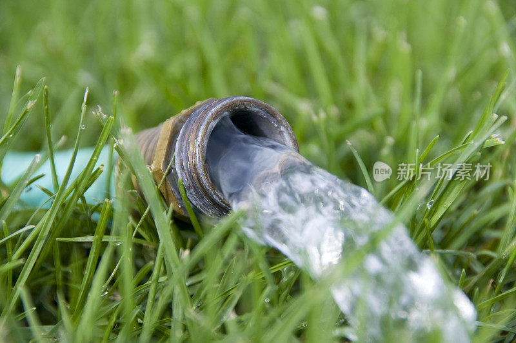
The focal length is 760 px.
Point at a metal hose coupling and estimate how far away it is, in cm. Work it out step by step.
Location: (195, 144)
Endpoints: (137, 189), (271, 106)
Size in the image = sqrt((271 - 137)**2 + (189 - 106)**2) = 158 px
Actual size ~ 3.6 cm
Distance from the camera = focal length * actual size / size in the image = 760 * 3.6 / 158 = 17.3 cm
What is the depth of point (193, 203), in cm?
17.3
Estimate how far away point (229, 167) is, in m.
0.174
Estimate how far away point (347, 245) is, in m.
0.157
